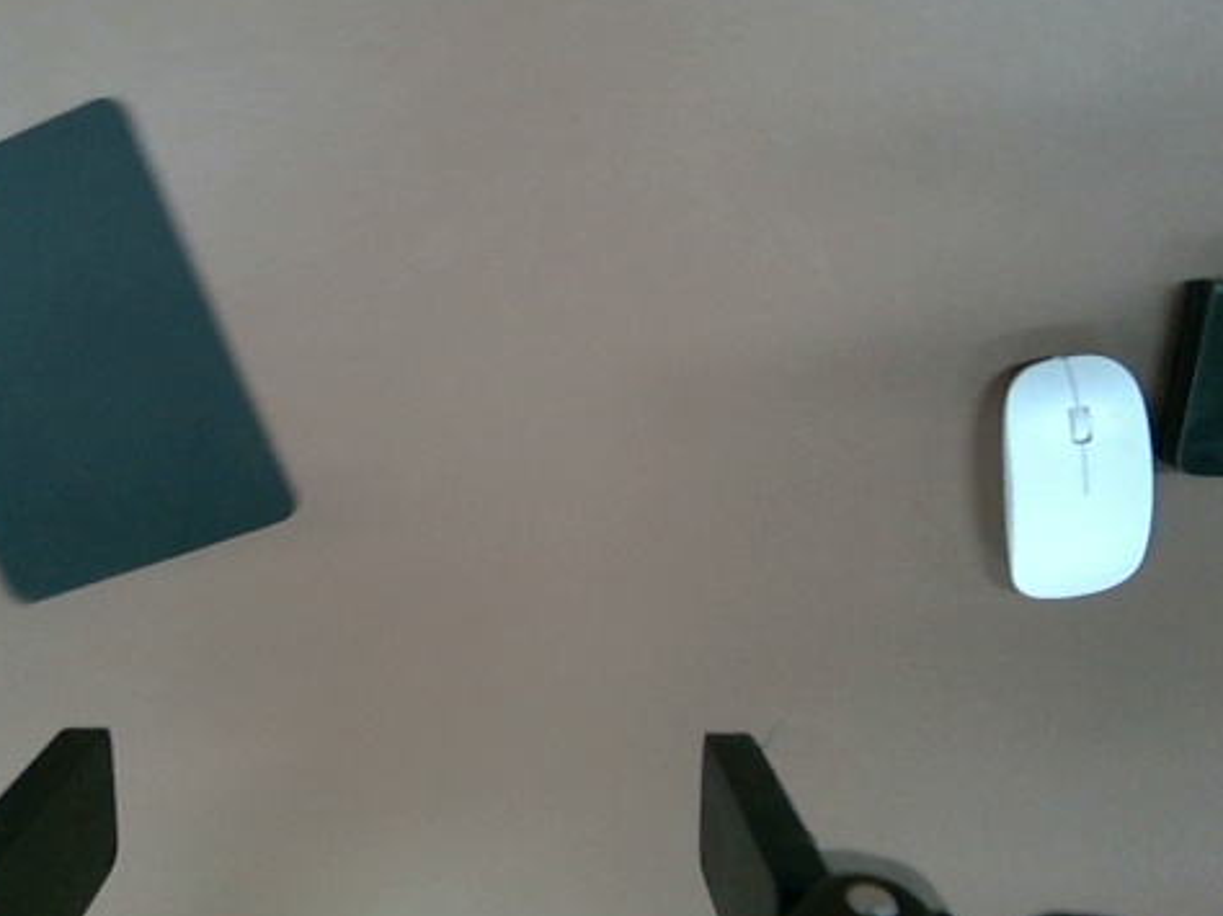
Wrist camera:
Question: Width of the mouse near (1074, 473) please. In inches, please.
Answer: around 2.4 inches

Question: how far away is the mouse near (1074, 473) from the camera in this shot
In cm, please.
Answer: around 42.3 centimeters

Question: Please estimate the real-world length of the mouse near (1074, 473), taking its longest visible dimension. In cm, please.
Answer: around 10.8 centimeters

